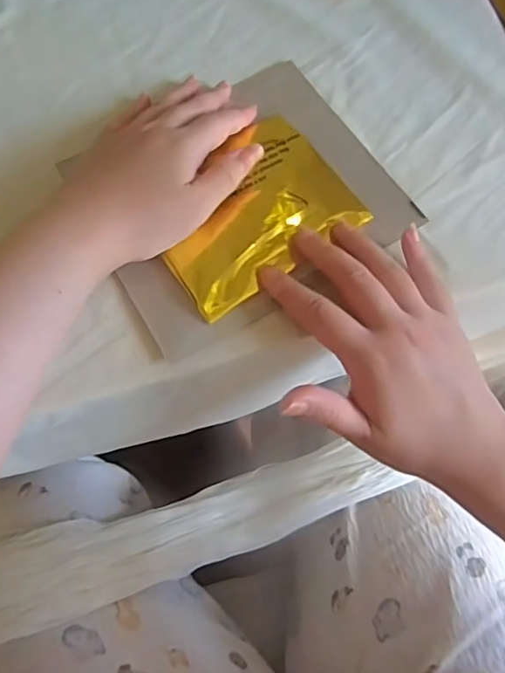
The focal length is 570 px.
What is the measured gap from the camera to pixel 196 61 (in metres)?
0.41

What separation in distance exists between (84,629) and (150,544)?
0.257ft

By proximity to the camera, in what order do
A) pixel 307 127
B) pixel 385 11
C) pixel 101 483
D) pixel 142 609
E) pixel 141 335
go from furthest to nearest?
pixel 101 483 → pixel 142 609 → pixel 385 11 → pixel 307 127 → pixel 141 335

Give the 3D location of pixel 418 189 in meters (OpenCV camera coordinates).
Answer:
(0.113, -0.101, 0.385)

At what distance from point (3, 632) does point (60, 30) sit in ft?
1.56

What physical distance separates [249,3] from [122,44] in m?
0.11

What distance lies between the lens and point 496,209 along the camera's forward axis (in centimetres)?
38.6

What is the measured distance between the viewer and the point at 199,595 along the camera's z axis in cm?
54.2

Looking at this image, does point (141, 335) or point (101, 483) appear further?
point (101, 483)

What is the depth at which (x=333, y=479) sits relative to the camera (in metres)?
0.53

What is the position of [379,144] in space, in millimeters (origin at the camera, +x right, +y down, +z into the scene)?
(91, -138, 397)

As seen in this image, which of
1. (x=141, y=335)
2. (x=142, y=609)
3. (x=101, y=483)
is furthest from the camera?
(x=101, y=483)

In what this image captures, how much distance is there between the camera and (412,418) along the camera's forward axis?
0.32 m

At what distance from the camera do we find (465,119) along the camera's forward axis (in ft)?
1.34

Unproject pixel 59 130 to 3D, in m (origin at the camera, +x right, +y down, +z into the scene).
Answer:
(-0.136, -0.146, 0.381)

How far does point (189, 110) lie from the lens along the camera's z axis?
14.16 inches

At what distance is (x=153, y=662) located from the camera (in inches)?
18.53

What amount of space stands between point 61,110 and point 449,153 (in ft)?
0.92

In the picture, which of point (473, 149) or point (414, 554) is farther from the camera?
point (414, 554)

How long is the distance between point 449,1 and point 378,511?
44.2 cm

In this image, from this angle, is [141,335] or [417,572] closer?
[141,335]

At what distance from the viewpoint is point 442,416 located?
1.050ft

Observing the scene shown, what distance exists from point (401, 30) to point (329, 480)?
1.258 ft
